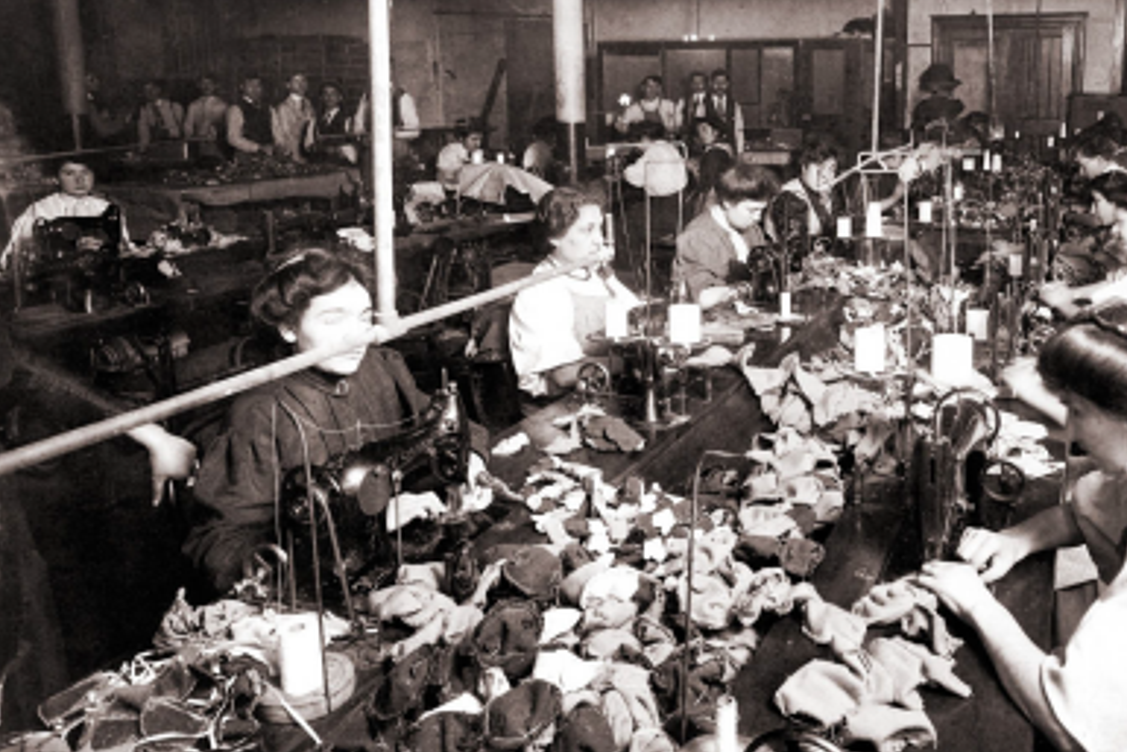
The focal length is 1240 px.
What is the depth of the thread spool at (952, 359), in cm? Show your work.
Edges: (952, 332), (952, 387)
Real size ≈ 15.6 cm
Apparent size = 387 - 332 = 55 px
Depth = focal length × real size / apparent size = 1240 × 15.6 / 55 = 351.7 cm
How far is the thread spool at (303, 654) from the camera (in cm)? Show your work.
Edges: (300, 612), (301, 697)
Real size ≈ 13.0 cm
Apparent size = √((301 - 300)² + (697 - 612)²) = 85 px
Depth = focal length × real size / apparent size = 1240 × 13.0 / 85 = 189.6 cm
